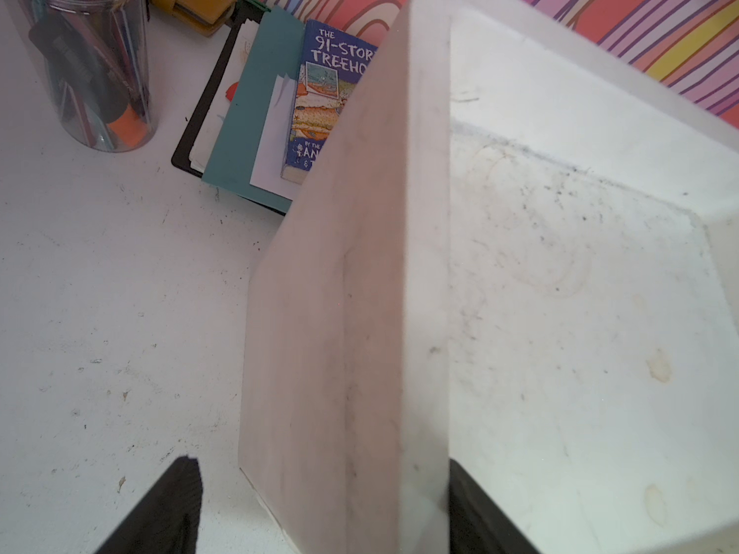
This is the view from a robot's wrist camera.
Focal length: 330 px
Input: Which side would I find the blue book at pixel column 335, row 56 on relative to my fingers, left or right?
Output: right
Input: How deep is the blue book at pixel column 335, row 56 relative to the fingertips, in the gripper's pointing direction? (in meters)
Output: 0.401 meters
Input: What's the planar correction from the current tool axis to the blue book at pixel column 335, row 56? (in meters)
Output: 0.012 meters to the right, 0.142 meters up
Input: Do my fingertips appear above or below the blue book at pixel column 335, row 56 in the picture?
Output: below
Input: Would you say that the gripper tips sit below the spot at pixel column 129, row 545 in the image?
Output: no
